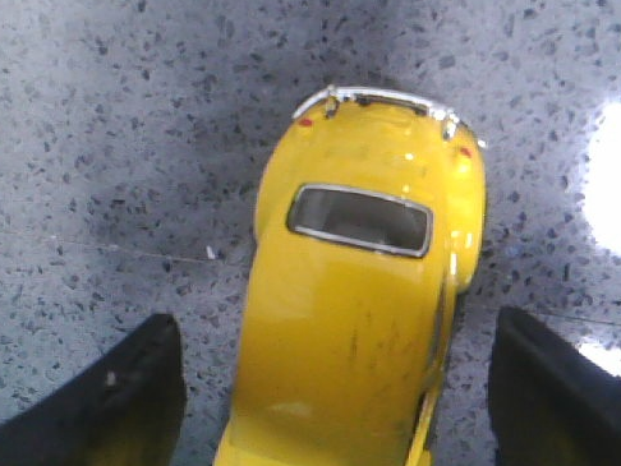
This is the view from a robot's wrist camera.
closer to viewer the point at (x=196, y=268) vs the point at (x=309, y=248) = point at (x=309, y=248)
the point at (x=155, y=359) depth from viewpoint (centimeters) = 9.5
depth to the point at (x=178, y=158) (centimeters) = 14.9
